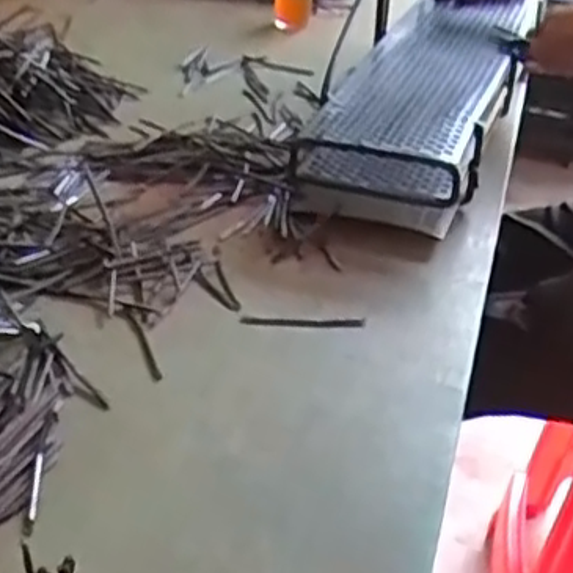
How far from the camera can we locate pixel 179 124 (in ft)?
3.325

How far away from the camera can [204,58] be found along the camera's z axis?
121.5 centimetres

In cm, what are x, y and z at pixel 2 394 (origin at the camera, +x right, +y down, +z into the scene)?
(-19.0, 7.3, 61.7)

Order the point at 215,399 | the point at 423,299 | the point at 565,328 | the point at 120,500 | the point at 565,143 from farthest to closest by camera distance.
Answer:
the point at 565,143 > the point at 565,328 > the point at 423,299 > the point at 215,399 > the point at 120,500

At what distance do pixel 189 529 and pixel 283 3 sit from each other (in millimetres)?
983

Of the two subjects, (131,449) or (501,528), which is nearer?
(131,449)

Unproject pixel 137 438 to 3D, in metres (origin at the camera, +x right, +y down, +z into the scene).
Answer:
(-0.097, 0.099, 0.597)

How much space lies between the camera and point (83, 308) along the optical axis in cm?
72.0

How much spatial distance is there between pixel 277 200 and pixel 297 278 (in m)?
0.125

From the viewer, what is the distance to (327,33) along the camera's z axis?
1.435 m

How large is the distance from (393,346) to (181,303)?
0.558ft

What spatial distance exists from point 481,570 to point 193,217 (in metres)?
0.745

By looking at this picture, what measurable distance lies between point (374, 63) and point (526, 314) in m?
0.357

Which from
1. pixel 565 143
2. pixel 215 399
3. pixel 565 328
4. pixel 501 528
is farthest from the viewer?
pixel 565 143

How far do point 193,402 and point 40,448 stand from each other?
107 millimetres

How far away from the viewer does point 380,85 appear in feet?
3.324

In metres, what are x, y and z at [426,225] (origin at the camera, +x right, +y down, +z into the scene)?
(0.123, -0.054, 0.818)

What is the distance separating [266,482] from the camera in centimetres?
56.1

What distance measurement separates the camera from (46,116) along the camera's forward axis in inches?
39.09

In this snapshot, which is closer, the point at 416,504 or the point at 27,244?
the point at 416,504

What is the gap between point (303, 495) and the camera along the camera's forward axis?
553 millimetres

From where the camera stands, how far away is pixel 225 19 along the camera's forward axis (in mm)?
1387

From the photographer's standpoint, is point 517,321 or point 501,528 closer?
point 517,321
